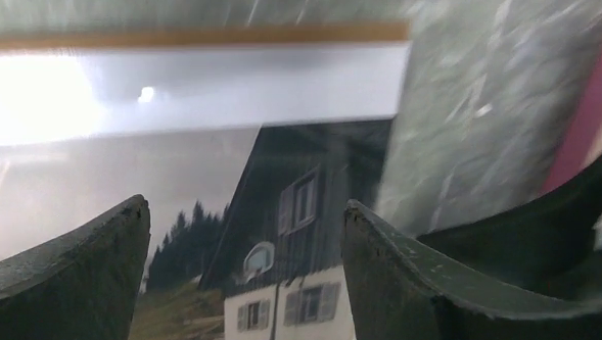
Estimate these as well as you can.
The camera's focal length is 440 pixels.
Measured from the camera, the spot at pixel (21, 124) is 17.3 cm away.
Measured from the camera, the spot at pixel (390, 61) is 22.1 cm away.
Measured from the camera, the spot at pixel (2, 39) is 15.8 cm away.
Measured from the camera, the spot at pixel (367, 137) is 23.7 cm away.
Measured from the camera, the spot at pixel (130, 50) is 17.6 cm away.
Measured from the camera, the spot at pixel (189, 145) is 20.4 cm away.
